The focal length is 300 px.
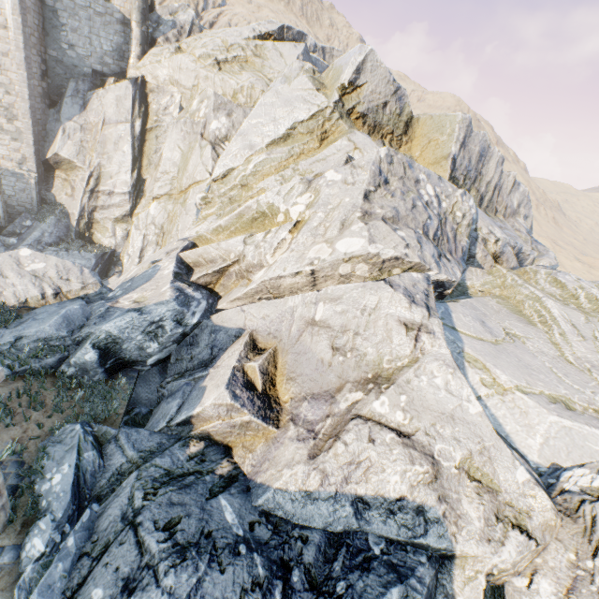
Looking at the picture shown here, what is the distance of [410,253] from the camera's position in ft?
27.1

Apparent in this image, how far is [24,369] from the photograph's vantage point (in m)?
7.56

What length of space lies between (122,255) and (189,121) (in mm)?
10902

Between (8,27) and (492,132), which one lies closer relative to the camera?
(8,27)

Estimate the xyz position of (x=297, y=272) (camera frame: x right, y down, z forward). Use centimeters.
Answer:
(-6, -71, 801)

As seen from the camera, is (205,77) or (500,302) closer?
(500,302)

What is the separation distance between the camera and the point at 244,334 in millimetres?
7906

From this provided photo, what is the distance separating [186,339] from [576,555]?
873 centimetres

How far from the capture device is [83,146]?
76.6 feet

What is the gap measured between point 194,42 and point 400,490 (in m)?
30.4

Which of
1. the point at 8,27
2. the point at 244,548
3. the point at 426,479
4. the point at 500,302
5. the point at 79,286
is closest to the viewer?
the point at 244,548

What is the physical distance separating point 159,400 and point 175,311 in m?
2.57

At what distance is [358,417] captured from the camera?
508cm

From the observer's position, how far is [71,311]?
8977mm

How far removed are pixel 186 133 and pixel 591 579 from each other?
2377cm

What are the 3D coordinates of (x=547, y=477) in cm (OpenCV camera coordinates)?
(394, 283, 475)

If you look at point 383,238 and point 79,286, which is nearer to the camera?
point 383,238

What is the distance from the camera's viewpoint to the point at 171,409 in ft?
22.4

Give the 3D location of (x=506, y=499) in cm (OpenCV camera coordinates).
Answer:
(289, 279, 418)

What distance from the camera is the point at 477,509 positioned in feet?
13.5

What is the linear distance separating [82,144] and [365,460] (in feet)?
97.4

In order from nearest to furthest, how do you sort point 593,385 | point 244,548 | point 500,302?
point 244,548, point 593,385, point 500,302

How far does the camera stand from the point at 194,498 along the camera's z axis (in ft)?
15.7
